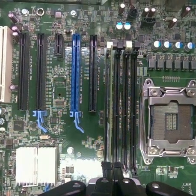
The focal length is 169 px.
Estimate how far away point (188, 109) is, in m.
0.204
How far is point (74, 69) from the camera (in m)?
0.200
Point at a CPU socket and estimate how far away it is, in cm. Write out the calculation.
Position in the image: (172, 122)
Edges: (172, 156), (174, 87)
Span in pixels = √((174 − 172)² + (156 − 87)²) = 69 px
Physical span ≈ 8.3 cm
Distance = focal length × physical span ÷ span in pixels = 169 × 8.3 ÷ 69 = 20.3 cm
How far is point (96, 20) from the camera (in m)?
0.207
